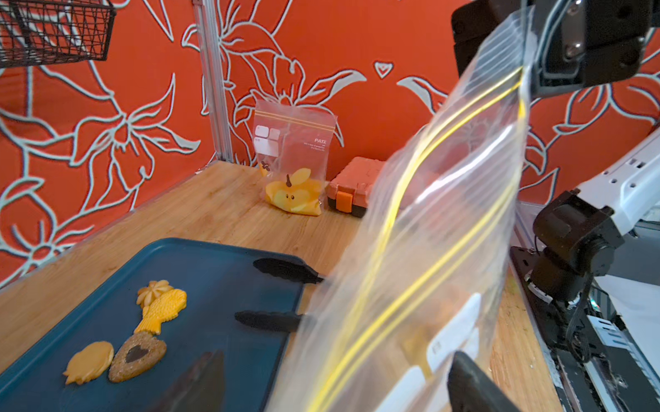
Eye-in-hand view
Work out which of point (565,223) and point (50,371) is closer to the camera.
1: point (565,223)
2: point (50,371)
2: point (50,371)

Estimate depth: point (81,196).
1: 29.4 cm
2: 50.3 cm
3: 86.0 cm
2: 50.3 cm

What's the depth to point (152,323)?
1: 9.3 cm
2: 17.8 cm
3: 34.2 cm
3: 34.2 cm

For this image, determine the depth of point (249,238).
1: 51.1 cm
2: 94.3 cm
1: 51.1 cm

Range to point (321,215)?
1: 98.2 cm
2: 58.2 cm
2: 58.2 cm

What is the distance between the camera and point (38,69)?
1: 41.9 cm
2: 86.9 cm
1: 41.9 cm

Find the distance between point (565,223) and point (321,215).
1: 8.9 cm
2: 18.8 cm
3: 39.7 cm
3: 39.7 cm

